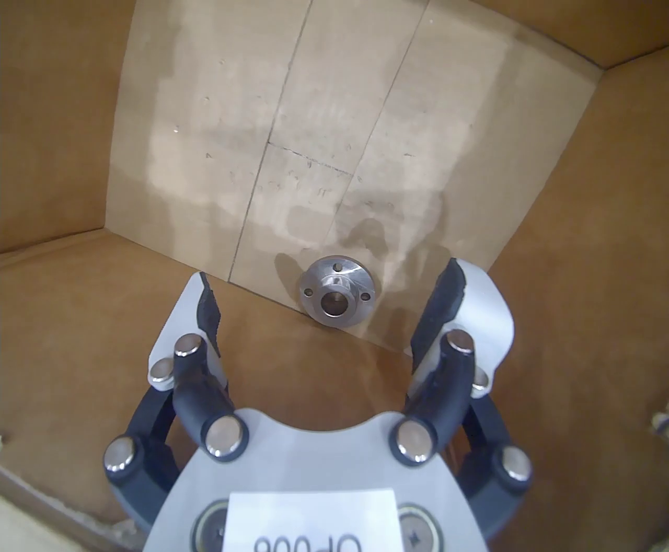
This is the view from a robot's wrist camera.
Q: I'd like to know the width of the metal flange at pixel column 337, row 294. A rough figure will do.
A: 6 centimeters.
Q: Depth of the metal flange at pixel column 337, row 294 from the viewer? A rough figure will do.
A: 18 centimeters.
